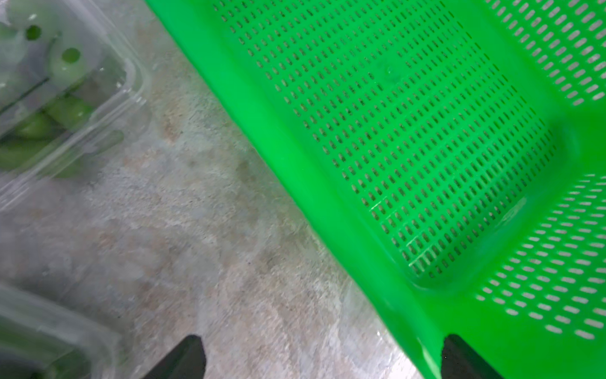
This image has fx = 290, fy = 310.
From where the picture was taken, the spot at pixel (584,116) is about 8 inches away.
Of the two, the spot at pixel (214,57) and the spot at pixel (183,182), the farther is the spot at pixel (183,182).
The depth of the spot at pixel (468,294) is 7 inches.
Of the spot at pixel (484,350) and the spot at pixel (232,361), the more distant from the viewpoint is the spot at pixel (232,361).
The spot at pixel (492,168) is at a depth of 9 inches.
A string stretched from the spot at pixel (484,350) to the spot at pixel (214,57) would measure 7 inches.
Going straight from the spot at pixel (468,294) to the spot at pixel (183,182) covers 8 inches.
